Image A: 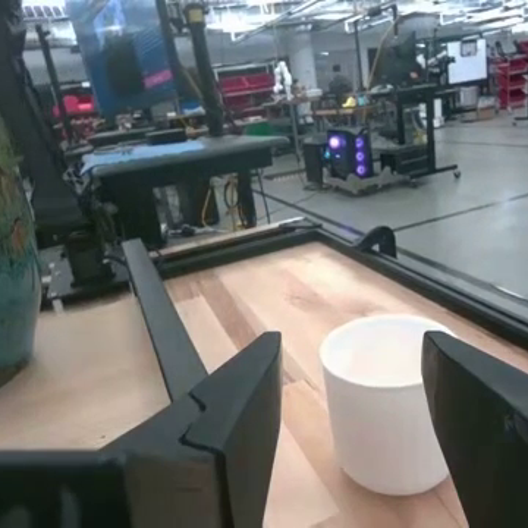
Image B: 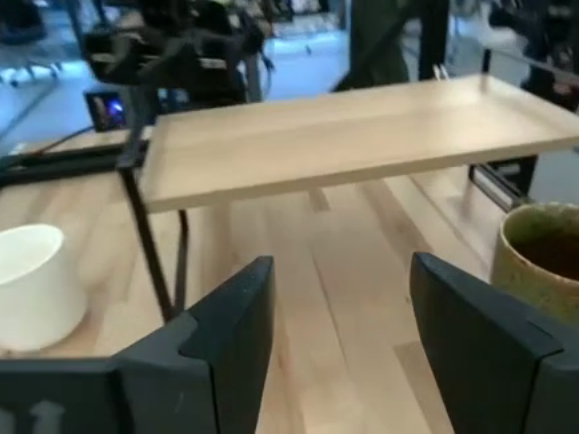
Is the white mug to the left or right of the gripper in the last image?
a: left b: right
a
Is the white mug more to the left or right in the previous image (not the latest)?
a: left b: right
b
